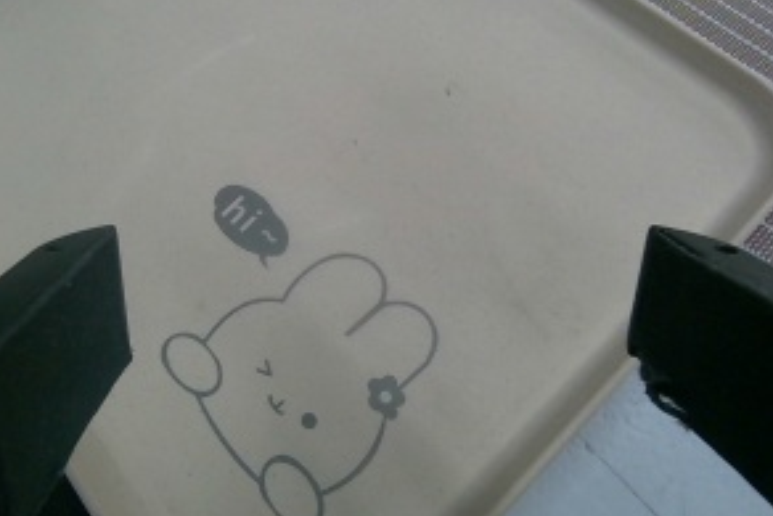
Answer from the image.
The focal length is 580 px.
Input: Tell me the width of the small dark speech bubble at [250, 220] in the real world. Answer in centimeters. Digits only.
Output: 1.7
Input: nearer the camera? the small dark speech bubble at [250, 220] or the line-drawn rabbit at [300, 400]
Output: line-drawn rabbit
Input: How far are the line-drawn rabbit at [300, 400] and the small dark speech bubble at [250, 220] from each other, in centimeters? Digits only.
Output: 6.2
